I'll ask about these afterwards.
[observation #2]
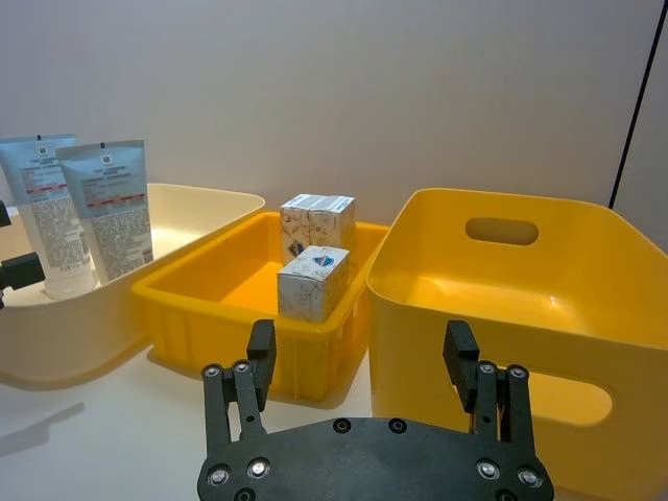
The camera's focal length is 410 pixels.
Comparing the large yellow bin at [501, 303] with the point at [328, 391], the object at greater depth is the large yellow bin at [501, 303].
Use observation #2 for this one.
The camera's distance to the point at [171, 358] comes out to three hundred fifty-three millimetres.
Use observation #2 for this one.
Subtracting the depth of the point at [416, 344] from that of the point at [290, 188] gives three hundred thirty-eight millimetres.
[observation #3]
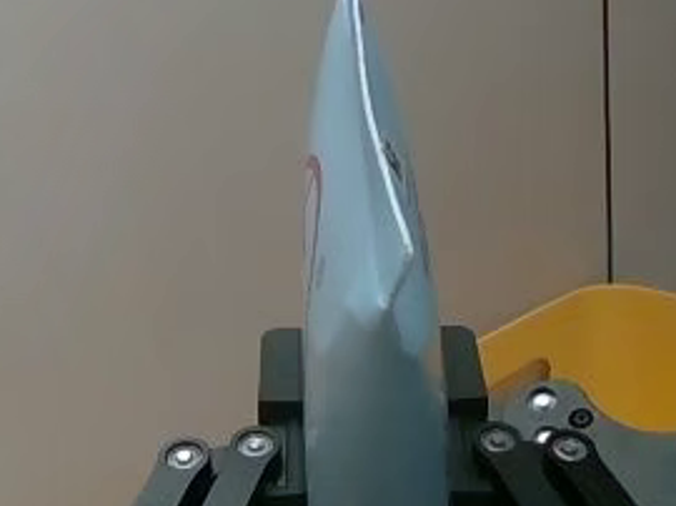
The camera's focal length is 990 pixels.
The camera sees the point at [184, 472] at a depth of one hundred fifty-five millimetres.
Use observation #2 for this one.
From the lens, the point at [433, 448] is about one hundred twelve millimetres away.
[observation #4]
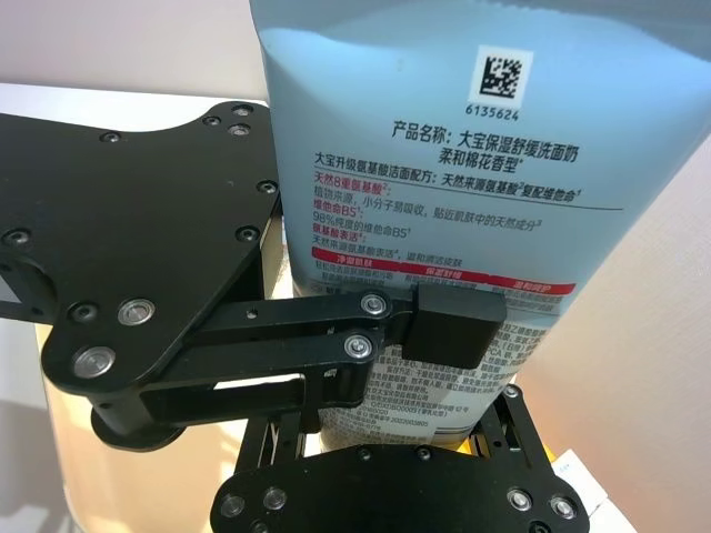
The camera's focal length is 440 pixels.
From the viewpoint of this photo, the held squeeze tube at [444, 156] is seventy millimetres away.
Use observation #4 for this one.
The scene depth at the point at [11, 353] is three hundred twelve millimetres.
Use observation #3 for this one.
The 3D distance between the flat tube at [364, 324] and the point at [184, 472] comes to forty millimetres.
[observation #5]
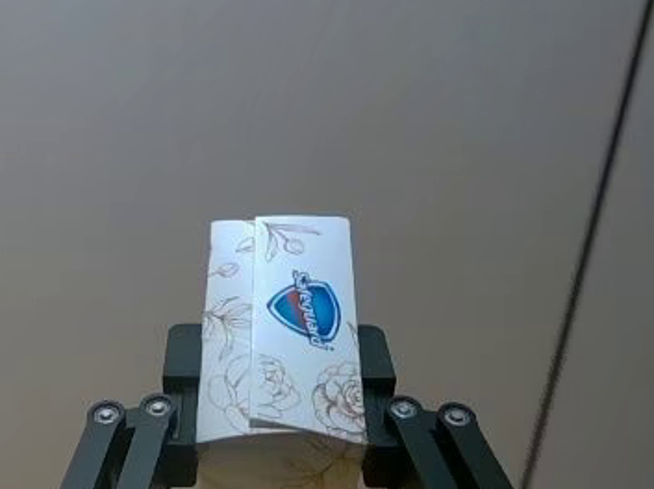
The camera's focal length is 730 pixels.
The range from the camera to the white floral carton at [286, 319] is one hundred fifty-nine millimetres.
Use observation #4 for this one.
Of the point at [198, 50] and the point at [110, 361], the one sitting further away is the point at [198, 50].
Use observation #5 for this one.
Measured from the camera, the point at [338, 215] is three hundred fifty-seven millimetres away.
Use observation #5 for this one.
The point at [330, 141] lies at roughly three hundred forty-three millimetres from the camera.
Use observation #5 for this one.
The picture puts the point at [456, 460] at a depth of one hundred fifty millimetres.
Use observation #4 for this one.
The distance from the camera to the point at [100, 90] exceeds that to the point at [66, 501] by three hundred millimetres.
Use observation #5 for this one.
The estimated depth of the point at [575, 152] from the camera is three hundred fifty-four millimetres.
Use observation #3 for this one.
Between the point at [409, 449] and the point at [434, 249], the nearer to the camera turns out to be the point at [409, 449].
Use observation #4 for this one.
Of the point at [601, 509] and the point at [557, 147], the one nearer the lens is the point at [557, 147].
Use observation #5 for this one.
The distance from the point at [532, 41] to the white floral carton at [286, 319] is two hundred twenty-eight millimetres.
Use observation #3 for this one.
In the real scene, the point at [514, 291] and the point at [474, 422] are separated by four hundred thirty-two millimetres, point to point.
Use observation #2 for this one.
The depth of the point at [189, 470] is two hundred sixty-three millimetres.
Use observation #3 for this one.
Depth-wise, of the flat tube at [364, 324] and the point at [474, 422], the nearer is the flat tube at [364, 324].
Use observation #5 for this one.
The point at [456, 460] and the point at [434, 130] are two hundred eighteen millimetres apart.
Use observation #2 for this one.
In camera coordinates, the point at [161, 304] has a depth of three hundred sixteen millimetres.
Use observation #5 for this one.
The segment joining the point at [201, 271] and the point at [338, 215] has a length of seventy-four millimetres.
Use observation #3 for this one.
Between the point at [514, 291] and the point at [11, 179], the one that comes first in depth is the point at [11, 179].
